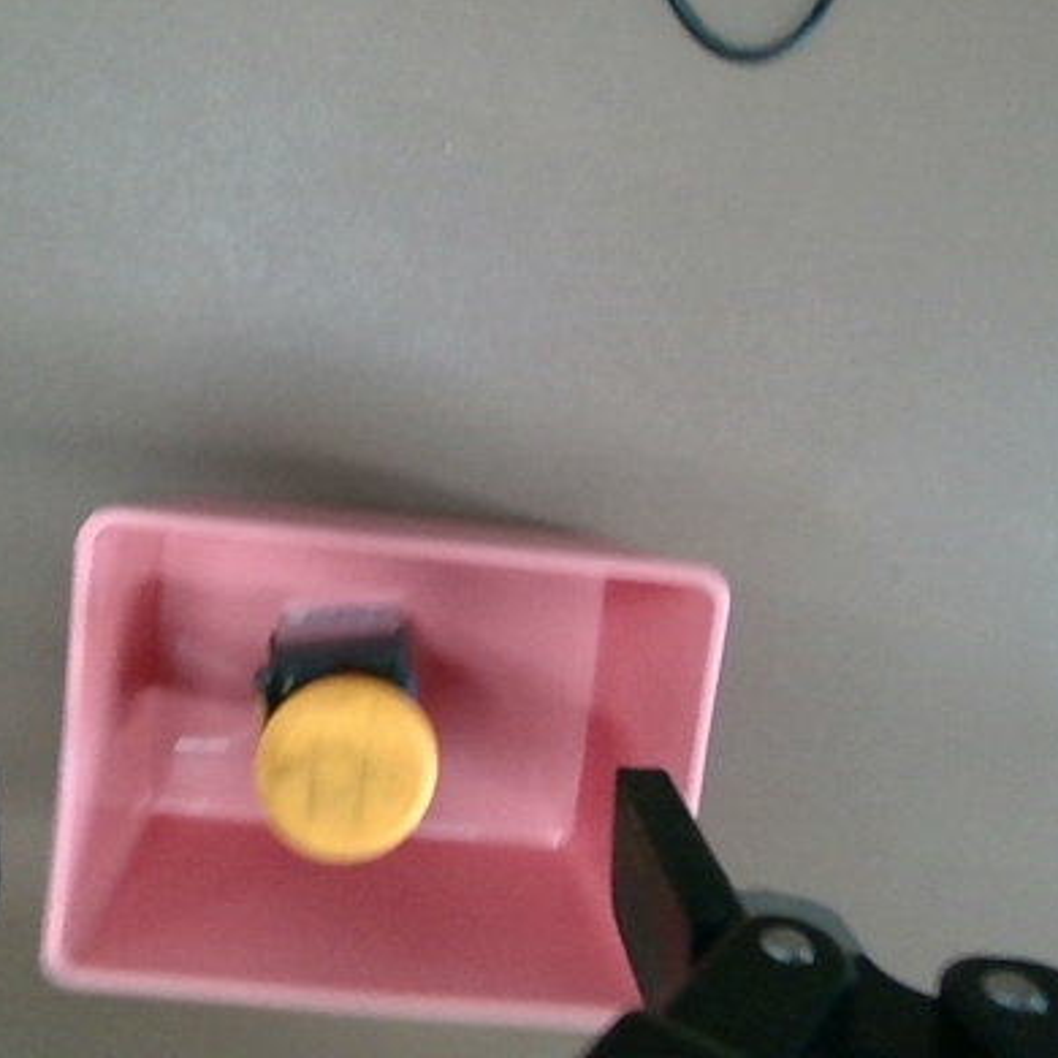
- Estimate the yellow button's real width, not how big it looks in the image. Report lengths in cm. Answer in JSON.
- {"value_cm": 3.9}
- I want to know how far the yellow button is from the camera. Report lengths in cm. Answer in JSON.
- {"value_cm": 22.1}
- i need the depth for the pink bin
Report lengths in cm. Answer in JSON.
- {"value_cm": 30.5}
